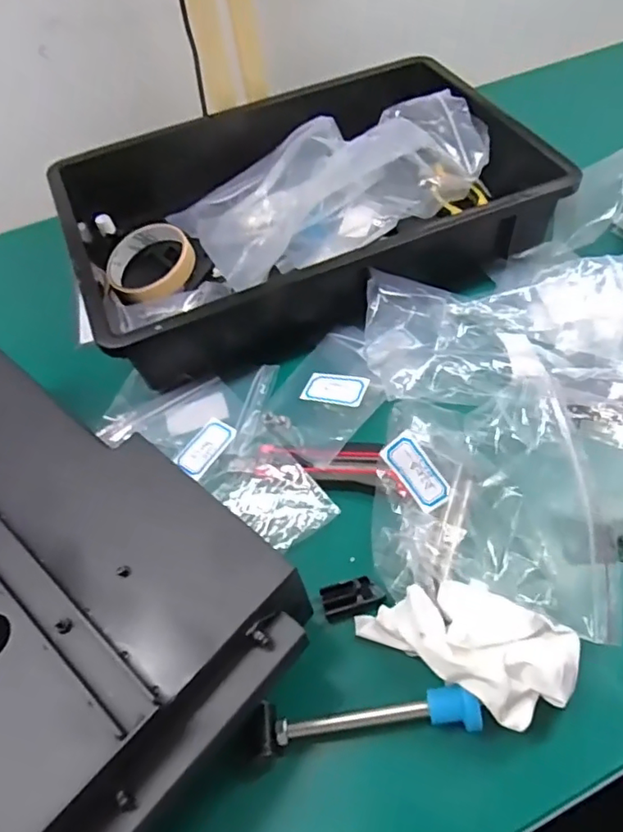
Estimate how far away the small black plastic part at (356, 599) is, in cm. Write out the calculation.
Opposite edges: (322, 606), (382, 590)
Real span ≈ 4.1 cm
Span in the image = √((382 - 322)² + (606 - 590)²) = 62 px
Focal length ≈ 580 px
Distance = focal length · real span / span in the image = 580 · 4.1 / 62 = 38.4 cm
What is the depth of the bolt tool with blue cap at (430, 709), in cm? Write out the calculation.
Opposite edges: (261, 729), (482, 709)
Real span ≈ 12.6 cm
Span in the image = √((482 - 261)² + (729 - 709)²) = 222 px
Distance = focal length · real span / span in the image = 580 · 12.6 / 222 = 32.9 cm
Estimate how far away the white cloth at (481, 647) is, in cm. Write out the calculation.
Opposite edges: (406, 592), (571, 697)
Real span ≈ 11.7 cm
Span in the image = √((571 - 406)² + (697 - 592)²) = 196 px
Distance = focal length · real span / span in the image = 580 · 11.7 / 196 = 34.6 cm
